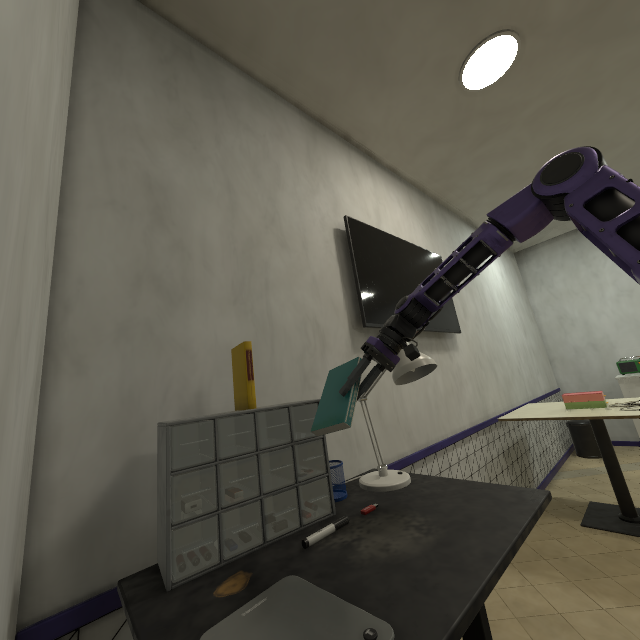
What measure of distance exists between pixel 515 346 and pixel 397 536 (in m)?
3.19

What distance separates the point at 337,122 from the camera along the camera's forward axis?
1.81m

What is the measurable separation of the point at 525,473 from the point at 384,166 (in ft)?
8.98

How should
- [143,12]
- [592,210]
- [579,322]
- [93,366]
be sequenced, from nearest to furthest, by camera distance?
[592,210] < [93,366] < [143,12] < [579,322]

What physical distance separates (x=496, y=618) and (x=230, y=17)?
2904mm

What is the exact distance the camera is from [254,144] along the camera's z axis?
4.491 ft

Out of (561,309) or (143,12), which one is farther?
(561,309)

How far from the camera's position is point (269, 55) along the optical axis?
1.41 meters

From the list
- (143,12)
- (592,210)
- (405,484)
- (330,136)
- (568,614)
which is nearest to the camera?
(592,210)

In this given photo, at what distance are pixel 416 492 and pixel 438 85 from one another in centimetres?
208.4

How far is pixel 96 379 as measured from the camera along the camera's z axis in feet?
2.46

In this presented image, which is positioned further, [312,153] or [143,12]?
[312,153]

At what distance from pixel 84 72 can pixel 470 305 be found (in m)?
2.79

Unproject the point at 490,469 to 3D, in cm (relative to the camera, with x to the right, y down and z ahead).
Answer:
(118.7, 104.0, 199.6)

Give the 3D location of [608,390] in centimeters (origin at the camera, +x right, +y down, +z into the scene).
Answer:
(349.1, 85.3, 347.1)

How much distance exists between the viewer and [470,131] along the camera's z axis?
2020 mm

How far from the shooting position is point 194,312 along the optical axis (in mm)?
963

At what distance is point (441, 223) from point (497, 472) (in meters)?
2.10

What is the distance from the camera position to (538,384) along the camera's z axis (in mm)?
3289

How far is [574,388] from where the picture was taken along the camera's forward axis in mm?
3704

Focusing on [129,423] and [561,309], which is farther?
[561,309]

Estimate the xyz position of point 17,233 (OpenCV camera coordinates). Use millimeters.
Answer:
(-310, -89, 294)

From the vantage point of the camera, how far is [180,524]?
22.48 inches
